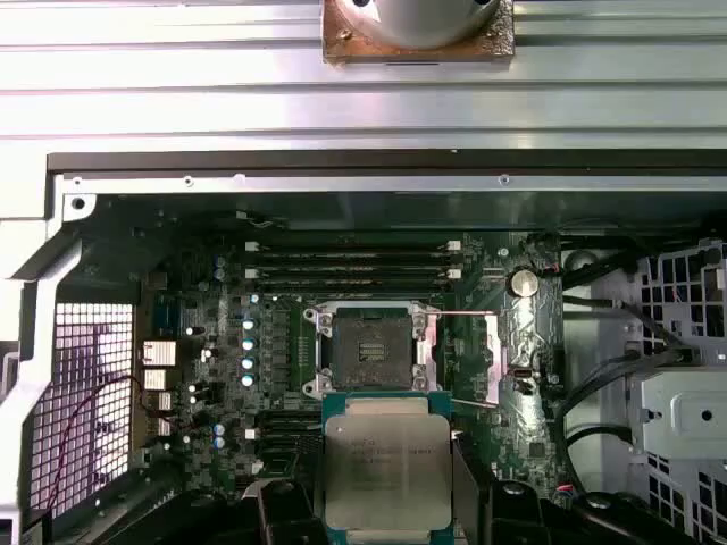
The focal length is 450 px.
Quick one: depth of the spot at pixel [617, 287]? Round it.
Approximately 0.35 m
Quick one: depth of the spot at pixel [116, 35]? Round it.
Approximately 0.37 m
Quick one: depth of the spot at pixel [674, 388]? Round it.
Approximately 0.25 m
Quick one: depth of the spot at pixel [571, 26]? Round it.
Approximately 0.37 m
